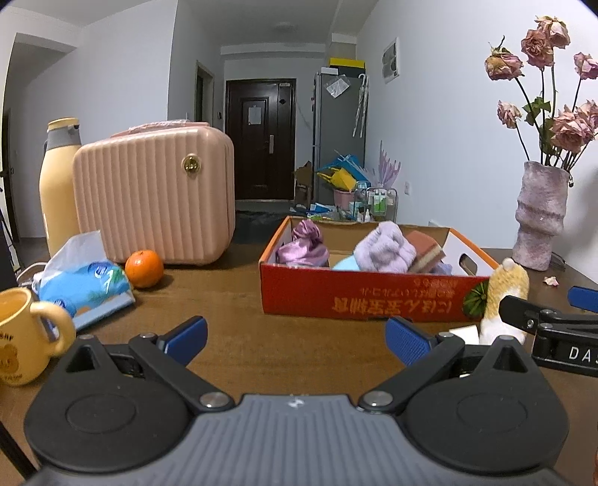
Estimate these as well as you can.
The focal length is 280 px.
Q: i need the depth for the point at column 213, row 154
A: Depth: 39.7 cm.
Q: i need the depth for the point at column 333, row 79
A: Depth: 256.8 cm.
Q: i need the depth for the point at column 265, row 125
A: Depth: 437.0 cm.
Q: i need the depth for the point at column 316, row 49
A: Depth: 364.7 cm.
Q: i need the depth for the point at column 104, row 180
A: Depth: 38.7 cm.
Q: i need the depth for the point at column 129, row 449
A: Depth: 3.7 cm.
